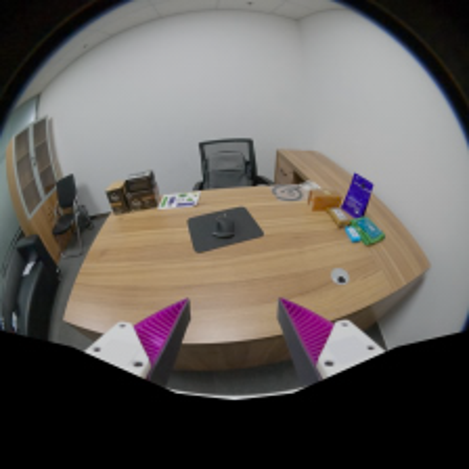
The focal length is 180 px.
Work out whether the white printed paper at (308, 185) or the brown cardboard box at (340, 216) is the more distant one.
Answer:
the white printed paper
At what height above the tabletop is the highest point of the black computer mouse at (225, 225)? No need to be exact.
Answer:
2 inches
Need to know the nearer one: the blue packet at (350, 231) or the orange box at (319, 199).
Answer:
the blue packet
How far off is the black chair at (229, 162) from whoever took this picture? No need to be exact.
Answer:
49 inches
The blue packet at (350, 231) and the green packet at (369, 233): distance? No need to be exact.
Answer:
4 inches
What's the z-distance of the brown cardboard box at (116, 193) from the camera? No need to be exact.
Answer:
28 inches
